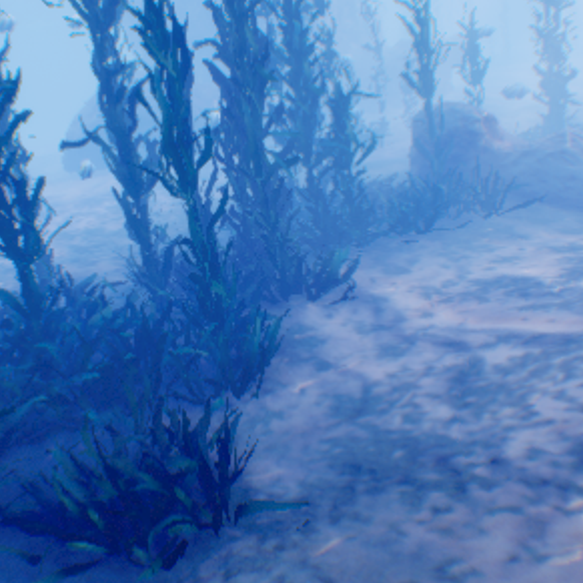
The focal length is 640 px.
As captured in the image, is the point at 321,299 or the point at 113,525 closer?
the point at 113,525

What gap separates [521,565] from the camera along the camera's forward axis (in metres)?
3.69

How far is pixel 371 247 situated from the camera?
11589 mm

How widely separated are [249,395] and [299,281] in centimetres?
321

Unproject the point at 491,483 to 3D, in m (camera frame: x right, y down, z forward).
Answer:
(1.29, 1.25, 4.53)

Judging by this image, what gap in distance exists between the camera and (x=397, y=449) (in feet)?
17.7

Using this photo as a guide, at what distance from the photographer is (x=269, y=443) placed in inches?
240

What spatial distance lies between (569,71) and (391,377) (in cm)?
1588

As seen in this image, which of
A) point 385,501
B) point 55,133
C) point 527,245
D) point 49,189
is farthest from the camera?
point 55,133

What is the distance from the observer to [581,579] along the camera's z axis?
349 centimetres

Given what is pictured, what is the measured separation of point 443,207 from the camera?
12727 mm

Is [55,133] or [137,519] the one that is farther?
[55,133]

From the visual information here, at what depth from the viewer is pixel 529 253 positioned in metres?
10.2

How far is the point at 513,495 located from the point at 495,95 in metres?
29.9

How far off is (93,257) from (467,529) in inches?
430

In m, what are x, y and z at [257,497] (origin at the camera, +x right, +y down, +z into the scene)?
(-0.31, 1.65, 5.30)

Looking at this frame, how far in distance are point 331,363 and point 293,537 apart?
3.14 meters

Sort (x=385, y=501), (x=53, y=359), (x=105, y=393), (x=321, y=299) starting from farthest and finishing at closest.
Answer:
(x=321, y=299), (x=53, y=359), (x=105, y=393), (x=385, y=501)

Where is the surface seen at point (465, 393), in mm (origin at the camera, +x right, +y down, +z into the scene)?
(1501, 884, 6003)

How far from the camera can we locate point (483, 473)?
4.68 meters

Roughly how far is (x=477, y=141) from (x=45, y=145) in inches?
1490

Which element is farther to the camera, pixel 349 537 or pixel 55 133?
pixel 55 133

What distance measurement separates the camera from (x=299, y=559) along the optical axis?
4.34m
